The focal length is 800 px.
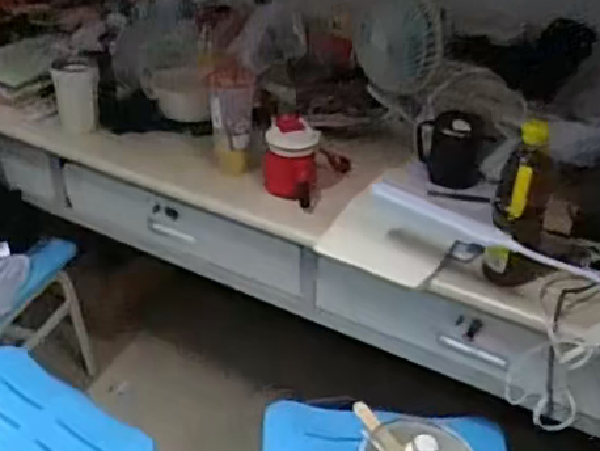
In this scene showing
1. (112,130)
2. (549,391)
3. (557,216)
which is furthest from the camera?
(112,130)

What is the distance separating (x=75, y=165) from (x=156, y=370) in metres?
0.644

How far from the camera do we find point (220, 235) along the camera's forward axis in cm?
148.7

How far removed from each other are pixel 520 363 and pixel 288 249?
0.439m

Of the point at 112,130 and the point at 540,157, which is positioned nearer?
the point at 540,157

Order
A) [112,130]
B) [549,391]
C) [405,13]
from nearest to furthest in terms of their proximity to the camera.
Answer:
[549,391] < [405,13] < [112,130]

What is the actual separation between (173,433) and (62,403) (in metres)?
0.529

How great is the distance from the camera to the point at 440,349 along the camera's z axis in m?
1.288

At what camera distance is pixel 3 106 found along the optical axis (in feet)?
5.184

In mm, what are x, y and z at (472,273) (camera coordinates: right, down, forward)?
(262, 73, 1224)

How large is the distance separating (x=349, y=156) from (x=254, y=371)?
0.614 metres

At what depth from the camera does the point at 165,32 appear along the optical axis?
171.9 centimetres

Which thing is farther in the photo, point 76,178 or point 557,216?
point 76,178

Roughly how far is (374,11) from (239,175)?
1.353 ft

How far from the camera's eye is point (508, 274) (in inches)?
46.37

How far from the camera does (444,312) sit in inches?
49.59

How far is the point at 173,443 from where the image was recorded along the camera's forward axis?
6.137ft

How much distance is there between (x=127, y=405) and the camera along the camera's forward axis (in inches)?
79.25

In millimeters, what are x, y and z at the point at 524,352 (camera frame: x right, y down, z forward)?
(331, 186, 1187)

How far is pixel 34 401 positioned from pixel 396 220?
2.344 ft

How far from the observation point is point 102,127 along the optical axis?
1539 mm

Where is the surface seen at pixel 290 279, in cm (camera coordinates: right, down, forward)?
(-1.8, 9.7, 141.7)

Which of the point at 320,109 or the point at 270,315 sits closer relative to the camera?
the point at 320,109
